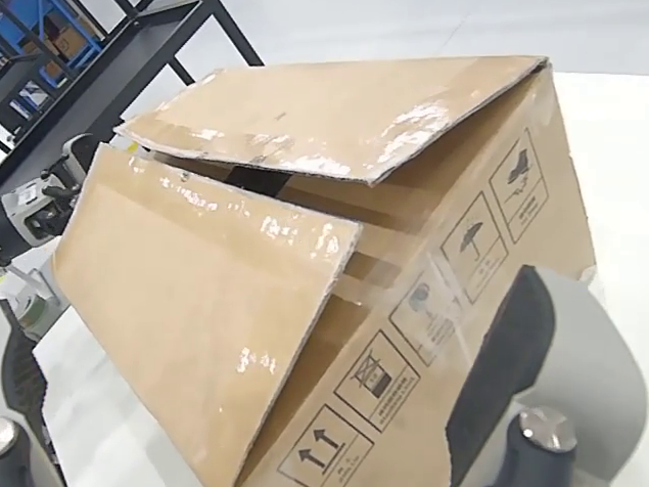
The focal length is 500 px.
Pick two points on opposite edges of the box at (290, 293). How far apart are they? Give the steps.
Physical size ≈ 22.7 cm
Opposite edges: (185, 458), (441, 59)
Size in pixels = sqrt((441 - 185)^2 + (458 - 59)^2) = 474 px
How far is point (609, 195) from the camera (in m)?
0.338
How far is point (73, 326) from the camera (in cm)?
68.0
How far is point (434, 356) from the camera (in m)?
0.242
